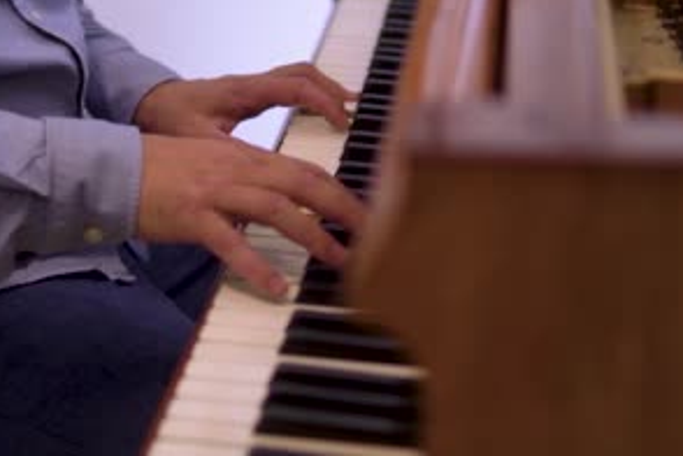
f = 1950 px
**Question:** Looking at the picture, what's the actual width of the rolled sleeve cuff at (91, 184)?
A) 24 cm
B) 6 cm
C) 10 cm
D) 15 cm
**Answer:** B)

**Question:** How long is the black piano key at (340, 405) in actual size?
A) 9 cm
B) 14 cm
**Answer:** A)

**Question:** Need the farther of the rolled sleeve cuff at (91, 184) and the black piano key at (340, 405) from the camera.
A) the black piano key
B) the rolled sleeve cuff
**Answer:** B)

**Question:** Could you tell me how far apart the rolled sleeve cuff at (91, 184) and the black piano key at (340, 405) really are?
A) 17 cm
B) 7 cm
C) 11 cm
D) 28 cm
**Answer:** D)

